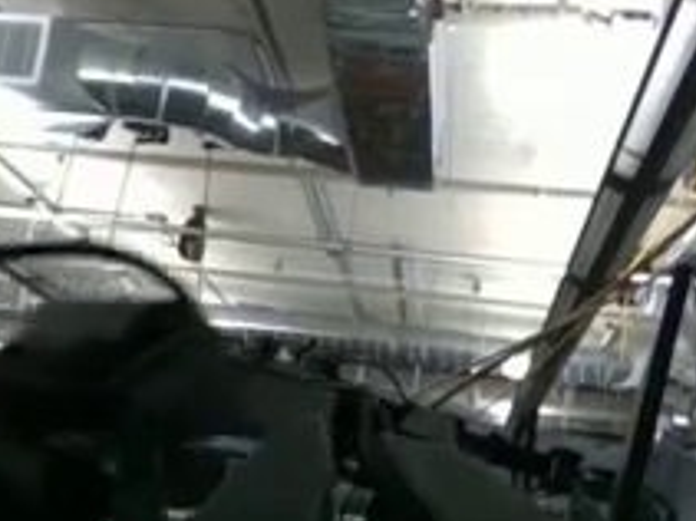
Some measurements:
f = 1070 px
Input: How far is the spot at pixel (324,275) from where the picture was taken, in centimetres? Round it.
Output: About 554 centimetres
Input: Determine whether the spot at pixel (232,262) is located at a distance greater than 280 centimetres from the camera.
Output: Yes
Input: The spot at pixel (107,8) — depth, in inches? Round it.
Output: About 149 inches
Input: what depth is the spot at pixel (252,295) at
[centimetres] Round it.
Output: About 550 centimetres
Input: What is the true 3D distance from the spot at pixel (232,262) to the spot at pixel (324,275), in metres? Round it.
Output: About 0.48 metres
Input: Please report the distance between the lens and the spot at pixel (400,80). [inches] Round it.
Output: About 135 inches
